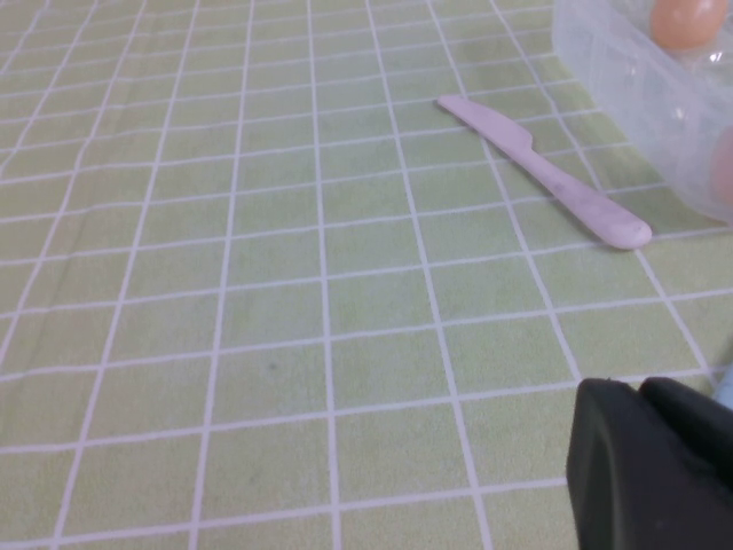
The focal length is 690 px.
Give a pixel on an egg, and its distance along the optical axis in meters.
<688, 20>, 0.445 m
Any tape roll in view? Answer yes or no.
no
